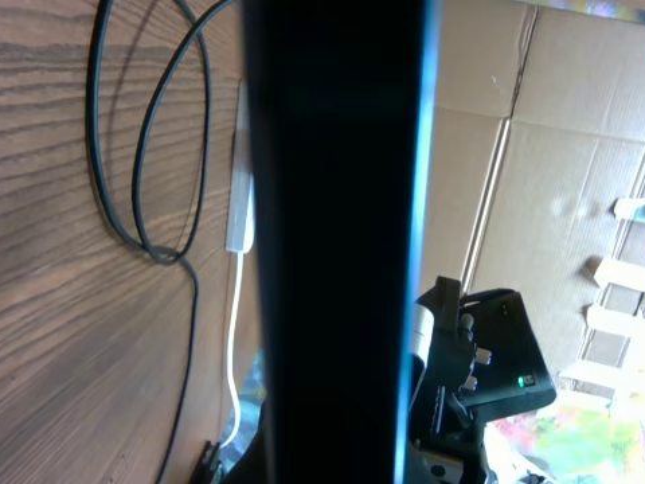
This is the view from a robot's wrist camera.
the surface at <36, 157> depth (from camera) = 193 mm
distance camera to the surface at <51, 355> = 227 mm
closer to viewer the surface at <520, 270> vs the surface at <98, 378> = the surface at <98, 378>
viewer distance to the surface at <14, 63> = 173 mm
